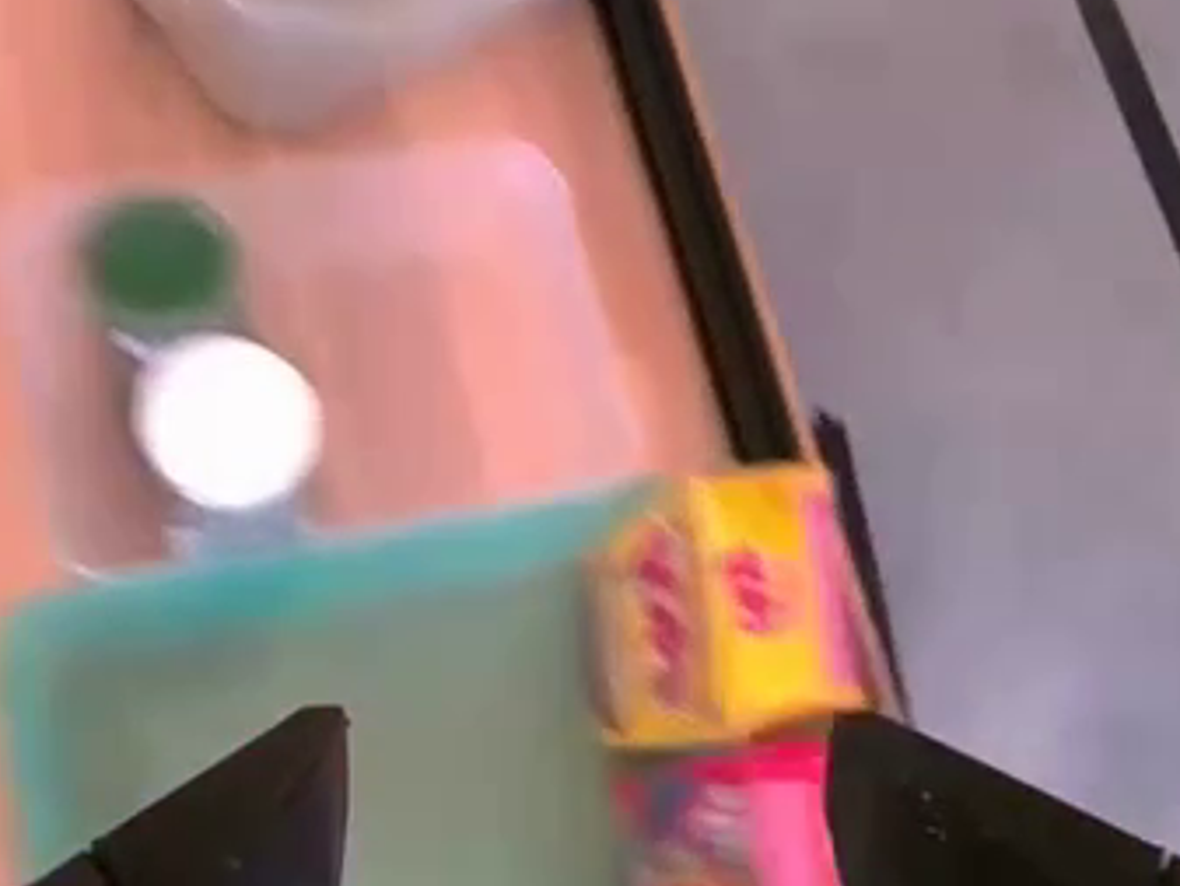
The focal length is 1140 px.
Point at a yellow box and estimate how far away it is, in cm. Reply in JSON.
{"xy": [719, 572], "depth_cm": 30.9}
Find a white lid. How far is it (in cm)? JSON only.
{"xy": [229, 421], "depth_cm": 30.4}
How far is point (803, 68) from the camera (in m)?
1.556
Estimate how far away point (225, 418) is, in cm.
30.4
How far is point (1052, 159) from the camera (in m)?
1.624
